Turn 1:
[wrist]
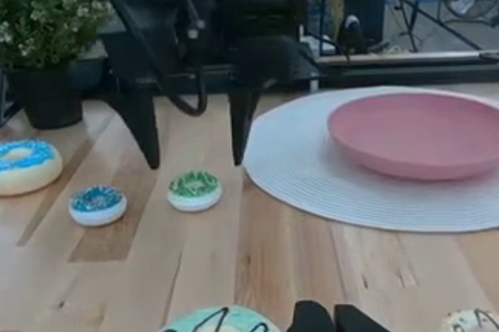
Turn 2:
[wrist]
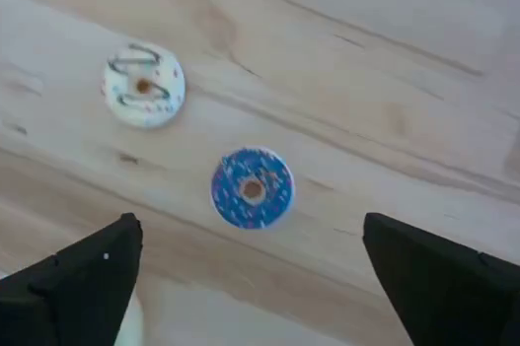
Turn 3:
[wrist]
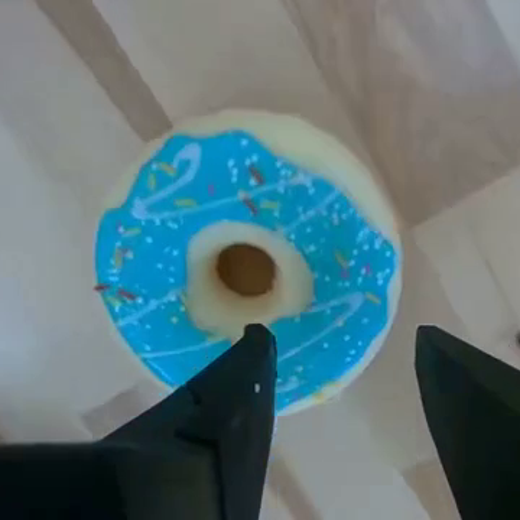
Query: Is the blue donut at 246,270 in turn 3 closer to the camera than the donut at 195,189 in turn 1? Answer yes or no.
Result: Yes.
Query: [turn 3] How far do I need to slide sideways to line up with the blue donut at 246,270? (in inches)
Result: left: 1
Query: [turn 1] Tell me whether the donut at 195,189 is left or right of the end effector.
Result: left
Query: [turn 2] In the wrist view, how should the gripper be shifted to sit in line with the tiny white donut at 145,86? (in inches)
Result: left: 2, up: 1
